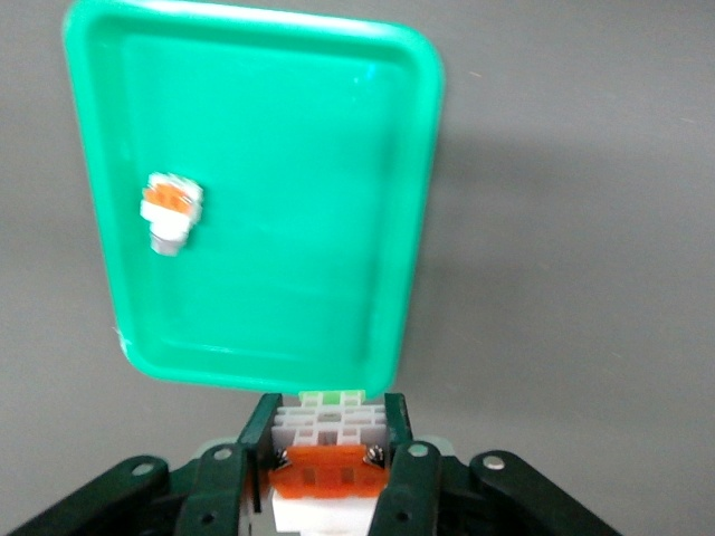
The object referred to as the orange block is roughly 3 inches long.
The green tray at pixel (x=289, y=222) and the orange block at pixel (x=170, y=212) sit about 4 inches from each other.
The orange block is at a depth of 14 inches.
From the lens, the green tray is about 15 inches away.
